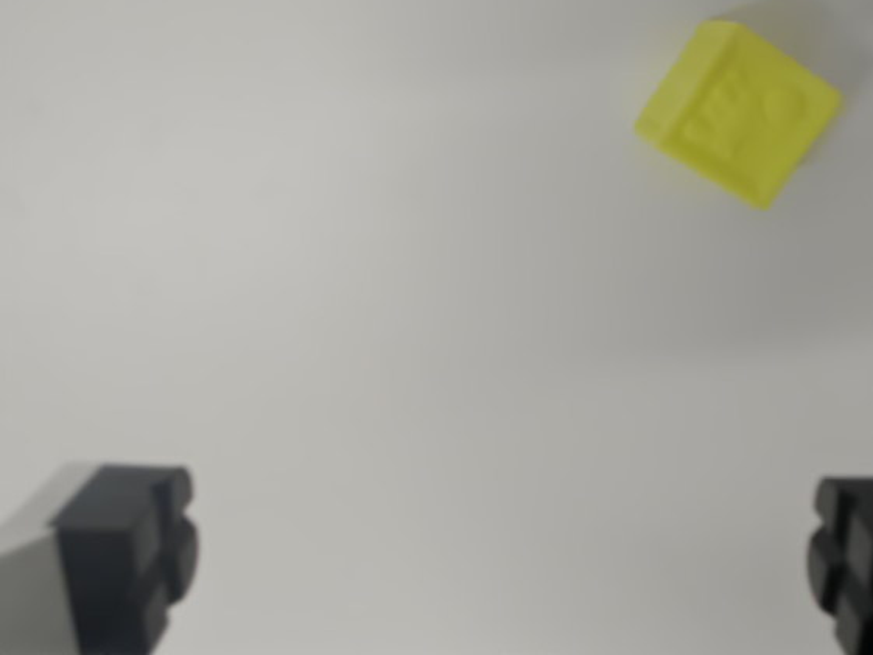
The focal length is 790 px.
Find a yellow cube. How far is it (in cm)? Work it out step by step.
Location: (738, 109)
Opposite edges: (673, 68), (802, 155)
Apparent size = √((802 − 673)² + (155 − 68)²) = 156 px
Real size ≈ 6.4 cm
Depth = focal length × real size / apparent size = 790 × 6.4 / 156 = 32.4 cm
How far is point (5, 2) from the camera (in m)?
0.339
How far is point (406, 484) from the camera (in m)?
0.418
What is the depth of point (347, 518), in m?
0.423
